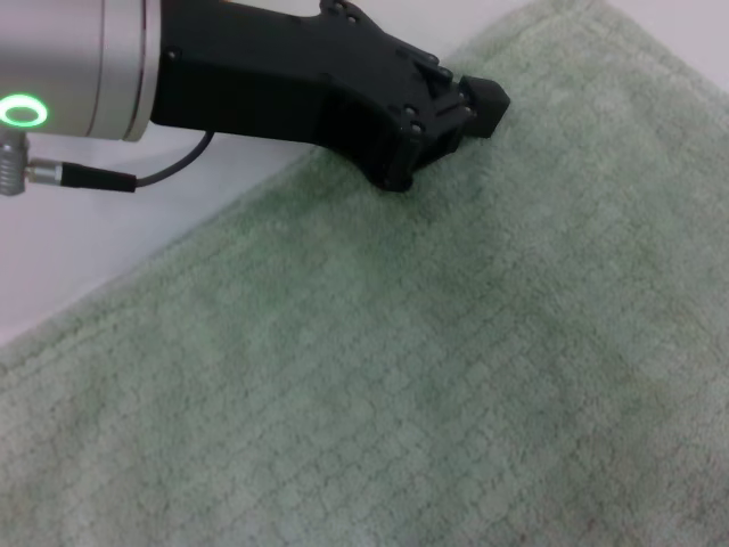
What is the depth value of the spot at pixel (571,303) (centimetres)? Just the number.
25.1

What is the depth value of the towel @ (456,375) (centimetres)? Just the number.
24.3

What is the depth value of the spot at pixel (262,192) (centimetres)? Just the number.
28.9

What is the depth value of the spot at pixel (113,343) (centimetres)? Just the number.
26.2

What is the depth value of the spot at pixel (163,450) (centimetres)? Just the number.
24.3

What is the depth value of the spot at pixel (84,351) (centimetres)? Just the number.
26.2

